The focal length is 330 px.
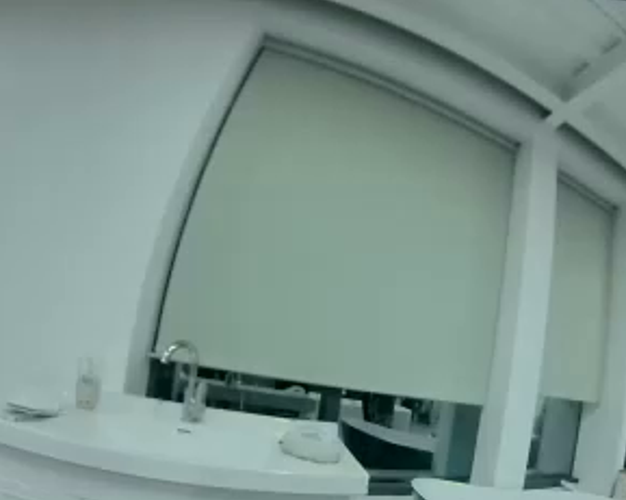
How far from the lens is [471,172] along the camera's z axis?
1.67 meters

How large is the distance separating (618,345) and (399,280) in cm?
155.5

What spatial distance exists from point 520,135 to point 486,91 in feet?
1.11

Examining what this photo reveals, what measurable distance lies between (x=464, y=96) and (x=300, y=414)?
1.96 meters

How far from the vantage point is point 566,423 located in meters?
1.46

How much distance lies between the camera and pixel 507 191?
1.67 meters

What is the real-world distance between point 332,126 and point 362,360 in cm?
110.1

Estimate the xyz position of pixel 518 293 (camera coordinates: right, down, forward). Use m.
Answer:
(0.969, 0.165, 1.357)

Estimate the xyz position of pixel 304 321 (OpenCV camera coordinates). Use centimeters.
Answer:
(-4.2, 28.5, 135.3)

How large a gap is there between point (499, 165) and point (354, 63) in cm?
95.7

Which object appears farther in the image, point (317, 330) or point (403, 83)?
point (403, 83)

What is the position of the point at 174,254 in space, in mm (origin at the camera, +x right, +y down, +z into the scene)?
(-558, 1, 1397)

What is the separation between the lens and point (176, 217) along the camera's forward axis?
137.4 cm

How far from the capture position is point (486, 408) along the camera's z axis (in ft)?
4.18

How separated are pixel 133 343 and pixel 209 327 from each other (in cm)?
28.8

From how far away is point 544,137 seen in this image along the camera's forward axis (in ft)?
5.45

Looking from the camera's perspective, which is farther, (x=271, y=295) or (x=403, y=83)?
(x=403, y=83)

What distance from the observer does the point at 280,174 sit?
153.5 centimetres

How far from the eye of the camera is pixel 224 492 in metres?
0.60

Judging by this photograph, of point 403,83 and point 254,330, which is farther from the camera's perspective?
point 403,83

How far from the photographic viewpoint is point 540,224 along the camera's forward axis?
4.832 ft
